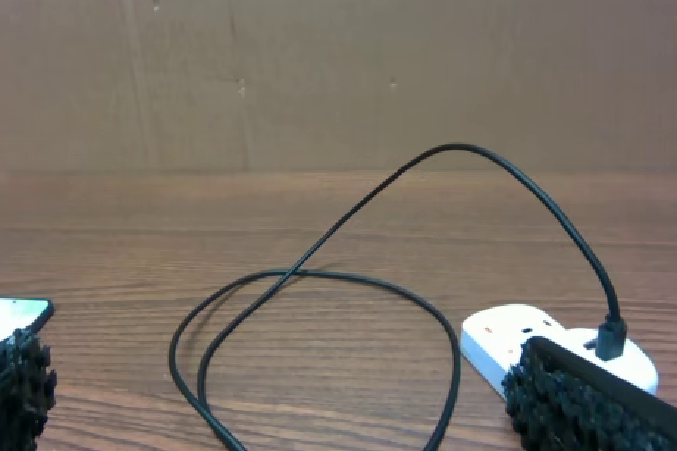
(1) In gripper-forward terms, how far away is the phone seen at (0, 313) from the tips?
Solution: 248 millimeters.
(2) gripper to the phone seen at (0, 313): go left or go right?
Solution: Left.
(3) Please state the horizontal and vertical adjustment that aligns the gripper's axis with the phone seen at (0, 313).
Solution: 247 millimeters to the left / 196 millimeters down.
